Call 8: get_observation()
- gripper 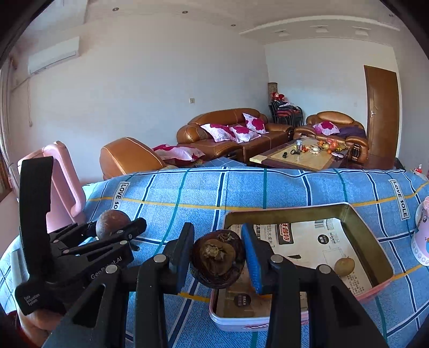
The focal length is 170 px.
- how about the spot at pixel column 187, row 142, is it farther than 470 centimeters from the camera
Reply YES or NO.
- NO
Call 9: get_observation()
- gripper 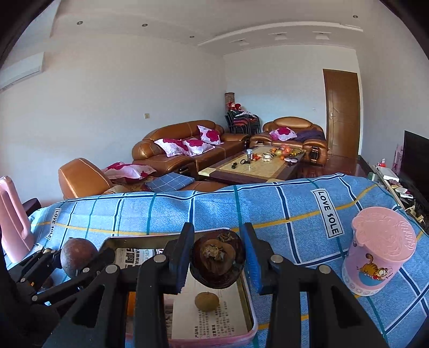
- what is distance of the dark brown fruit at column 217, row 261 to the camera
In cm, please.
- 9.4 centimeters
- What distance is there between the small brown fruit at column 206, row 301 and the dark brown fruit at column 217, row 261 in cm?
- 9.1 centimeters
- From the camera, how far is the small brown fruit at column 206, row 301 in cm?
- 14.2 centimeters
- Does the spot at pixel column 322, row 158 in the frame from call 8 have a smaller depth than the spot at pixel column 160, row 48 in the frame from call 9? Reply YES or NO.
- YES
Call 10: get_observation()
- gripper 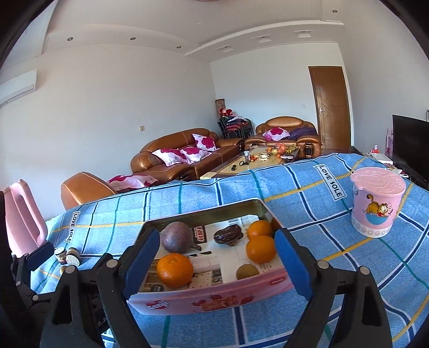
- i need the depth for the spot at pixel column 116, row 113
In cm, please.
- 205.7 centimeters
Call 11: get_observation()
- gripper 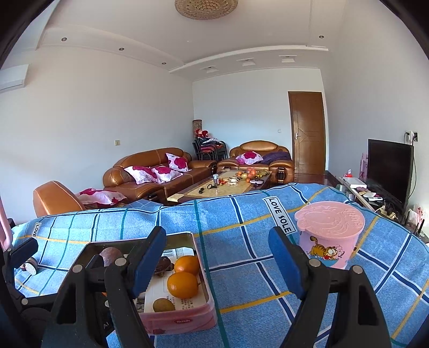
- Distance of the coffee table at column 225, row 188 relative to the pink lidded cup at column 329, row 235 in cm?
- 152.1 centimeters
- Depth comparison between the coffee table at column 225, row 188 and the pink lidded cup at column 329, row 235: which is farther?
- the coffee table
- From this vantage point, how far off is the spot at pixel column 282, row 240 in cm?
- 9.4 centimeters
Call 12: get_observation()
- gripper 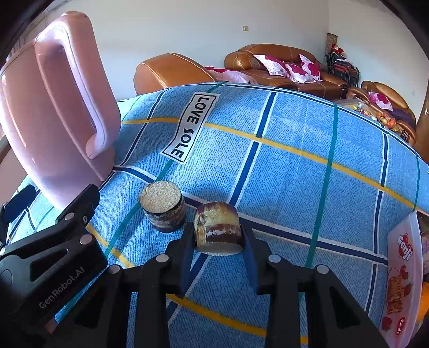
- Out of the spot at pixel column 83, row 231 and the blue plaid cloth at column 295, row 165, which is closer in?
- the spot at pixel column 83, row 231
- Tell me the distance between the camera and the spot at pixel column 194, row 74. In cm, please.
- 73.2 centimeters
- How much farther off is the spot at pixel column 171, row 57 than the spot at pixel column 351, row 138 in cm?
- 63.5 centimeters
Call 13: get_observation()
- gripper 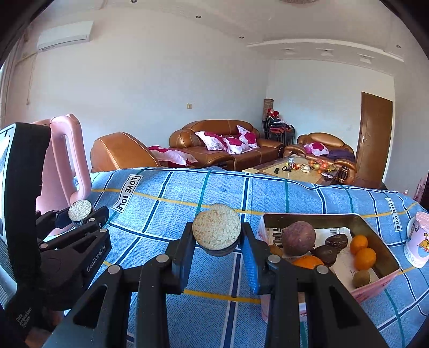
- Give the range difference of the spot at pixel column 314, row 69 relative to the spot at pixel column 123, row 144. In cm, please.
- 187.0 centimeters
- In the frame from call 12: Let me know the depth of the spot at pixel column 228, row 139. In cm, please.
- 16.2 centimeters
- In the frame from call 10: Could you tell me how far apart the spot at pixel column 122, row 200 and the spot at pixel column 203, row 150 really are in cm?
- 242.9 centimeters
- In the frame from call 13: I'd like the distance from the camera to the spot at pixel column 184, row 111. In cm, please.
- 246.4 centimeters
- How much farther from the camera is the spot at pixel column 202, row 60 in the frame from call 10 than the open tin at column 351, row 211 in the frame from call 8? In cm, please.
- 338.1 centimeters
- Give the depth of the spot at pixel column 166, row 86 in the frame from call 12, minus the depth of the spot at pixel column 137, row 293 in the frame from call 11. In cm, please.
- 64.2 centimeters
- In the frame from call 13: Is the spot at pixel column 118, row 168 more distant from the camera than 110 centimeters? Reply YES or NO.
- NO
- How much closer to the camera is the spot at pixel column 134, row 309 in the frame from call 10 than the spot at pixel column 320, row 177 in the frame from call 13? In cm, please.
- 130.7 centimeters
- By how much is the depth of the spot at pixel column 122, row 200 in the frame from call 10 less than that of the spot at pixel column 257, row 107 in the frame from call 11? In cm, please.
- 343.4 centimeters
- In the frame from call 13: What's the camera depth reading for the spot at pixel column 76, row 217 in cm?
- 12.3 centimeters
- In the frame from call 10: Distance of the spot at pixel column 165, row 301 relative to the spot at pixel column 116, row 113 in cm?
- 273.0 centimeters
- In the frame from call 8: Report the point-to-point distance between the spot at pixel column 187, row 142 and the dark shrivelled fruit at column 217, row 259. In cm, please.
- 234.3 centimeters
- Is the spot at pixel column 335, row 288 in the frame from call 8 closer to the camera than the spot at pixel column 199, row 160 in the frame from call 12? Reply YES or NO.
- YES
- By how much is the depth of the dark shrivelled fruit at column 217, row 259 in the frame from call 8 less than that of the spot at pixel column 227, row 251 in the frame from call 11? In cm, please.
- 17.0 centimeters
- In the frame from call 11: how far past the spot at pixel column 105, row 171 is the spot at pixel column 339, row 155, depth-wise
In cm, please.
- 55.4 centimeters
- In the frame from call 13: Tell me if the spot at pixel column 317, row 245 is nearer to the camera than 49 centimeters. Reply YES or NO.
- YES
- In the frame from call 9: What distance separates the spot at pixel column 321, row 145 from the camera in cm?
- 245.8 centimeters
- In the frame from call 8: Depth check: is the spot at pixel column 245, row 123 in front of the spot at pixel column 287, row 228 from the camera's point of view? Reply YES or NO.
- NO
